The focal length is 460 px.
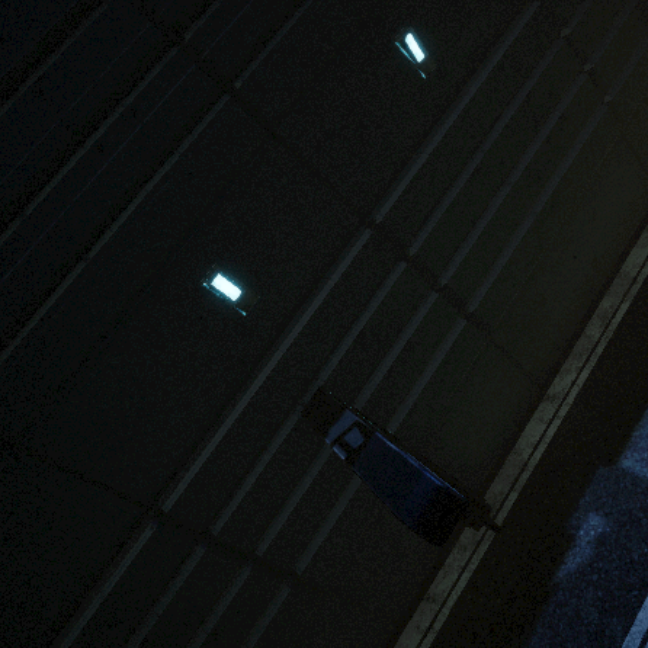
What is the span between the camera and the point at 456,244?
893cm

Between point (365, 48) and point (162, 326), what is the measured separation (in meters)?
5.85

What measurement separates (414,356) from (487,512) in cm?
388

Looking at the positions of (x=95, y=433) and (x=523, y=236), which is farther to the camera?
(x=523, y=236)

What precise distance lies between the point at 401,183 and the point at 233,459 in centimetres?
566

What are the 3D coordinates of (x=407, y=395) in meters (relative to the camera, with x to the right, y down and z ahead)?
(1.69, 1.40, 9.29)

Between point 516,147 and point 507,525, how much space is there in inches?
304

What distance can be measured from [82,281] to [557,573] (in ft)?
30.2

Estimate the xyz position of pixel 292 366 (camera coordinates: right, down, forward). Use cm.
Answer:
(-51, 71, 812)

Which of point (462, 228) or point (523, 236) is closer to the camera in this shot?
point (462, 228)

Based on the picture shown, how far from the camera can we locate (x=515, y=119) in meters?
8.95

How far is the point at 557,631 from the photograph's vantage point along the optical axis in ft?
25.8

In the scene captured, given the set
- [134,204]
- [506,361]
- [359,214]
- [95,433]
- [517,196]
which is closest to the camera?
[134,204]

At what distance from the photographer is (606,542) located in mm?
7967

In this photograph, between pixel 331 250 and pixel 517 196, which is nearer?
pixel 331 250

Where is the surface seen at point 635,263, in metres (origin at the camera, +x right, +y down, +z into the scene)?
(7.49, -1.46, 10.60)

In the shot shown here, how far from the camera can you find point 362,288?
27.4 feet

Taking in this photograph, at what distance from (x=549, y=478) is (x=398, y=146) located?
23.8ft

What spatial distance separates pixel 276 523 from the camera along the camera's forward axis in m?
8.59

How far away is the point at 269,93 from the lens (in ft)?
23.6

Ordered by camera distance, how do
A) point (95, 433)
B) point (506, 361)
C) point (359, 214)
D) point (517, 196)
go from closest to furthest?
point (95, 433)
point (359, 214)
point (517, 196)
point (506, 361)

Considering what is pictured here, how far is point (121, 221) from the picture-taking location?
22.3 feet

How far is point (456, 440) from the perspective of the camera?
394 inches
